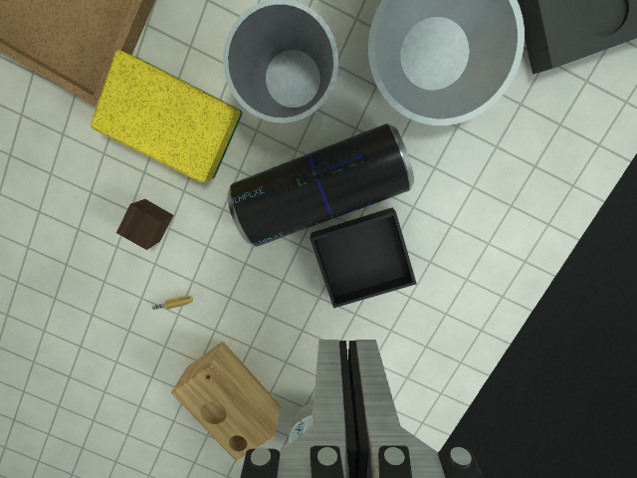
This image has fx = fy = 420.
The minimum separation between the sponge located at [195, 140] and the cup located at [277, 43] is 20 millimetres.
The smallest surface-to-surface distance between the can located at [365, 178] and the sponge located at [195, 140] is 19 millimetres.
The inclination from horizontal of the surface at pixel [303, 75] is 0 deg.
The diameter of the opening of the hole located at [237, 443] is 16 millimetres.
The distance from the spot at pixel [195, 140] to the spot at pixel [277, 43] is 92 millimetres.
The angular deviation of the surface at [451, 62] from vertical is 90 deg.
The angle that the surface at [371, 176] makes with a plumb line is 82 deg.
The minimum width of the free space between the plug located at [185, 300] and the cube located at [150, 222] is 52 millimetres.
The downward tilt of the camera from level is 76 deg.
